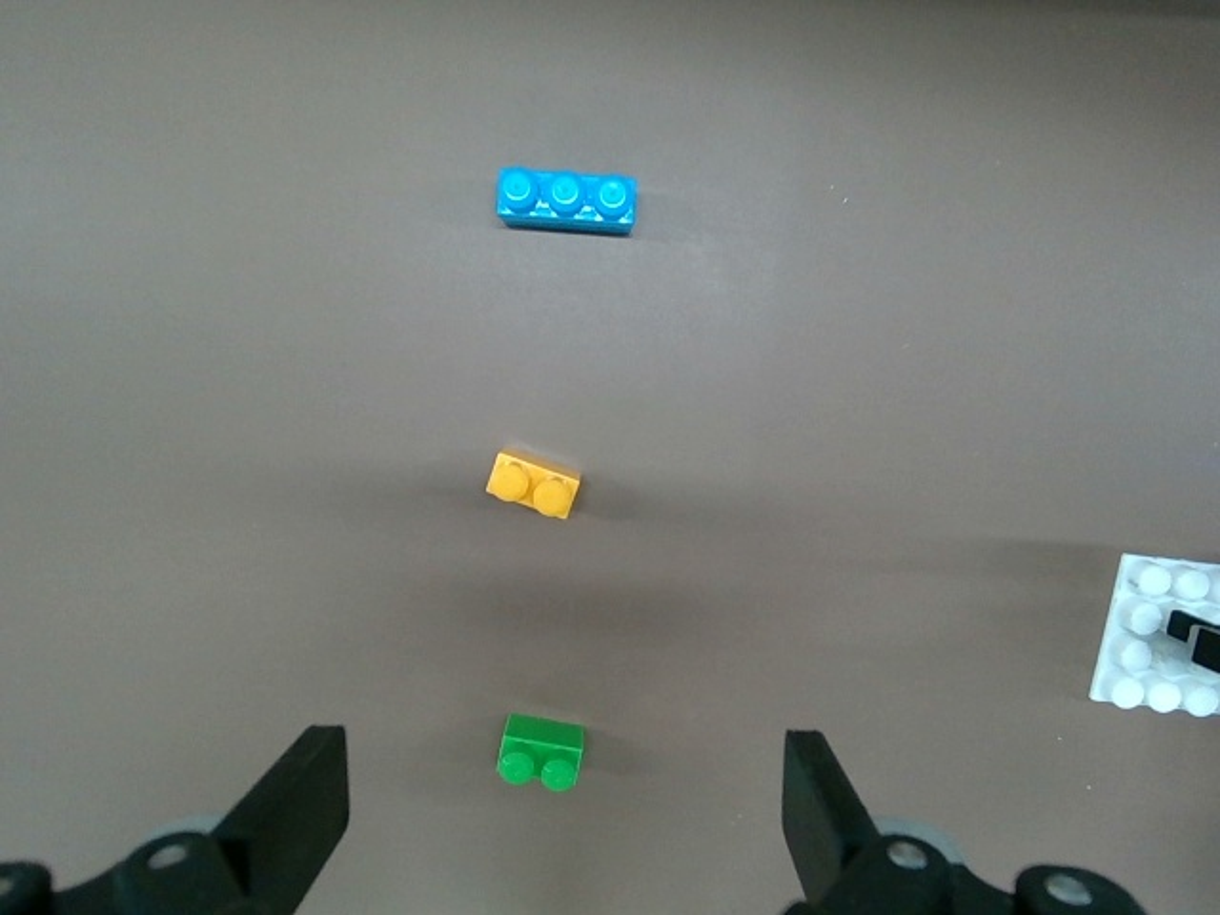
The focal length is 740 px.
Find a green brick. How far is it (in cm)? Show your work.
Position in the image: (540, 748)
Opposite edges: (502, 747), (579, 760)
Size in pixels = √((579 - 502)² + (760 - 747)²) = 78 px
Real size ≈ 6.0 cm
Distance from the camera = focal length × real size / size in pixels = 740 × 6.0 / 78 = 56.9 cm
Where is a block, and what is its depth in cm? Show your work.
Position in the image: (565, 201)
Opposite edges: (499, 195), (636, 206)
Size in pixels = √((636 - 499)² + (206 - 195)²) = 137 px
Real size ≈ 9.3 cm
Distance from the camera = focal length × real size / size in pixels = 740 × 9.3 / 137 = 50.2 cm
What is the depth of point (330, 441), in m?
0.565
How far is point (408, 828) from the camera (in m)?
0.615
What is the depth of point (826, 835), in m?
0.125
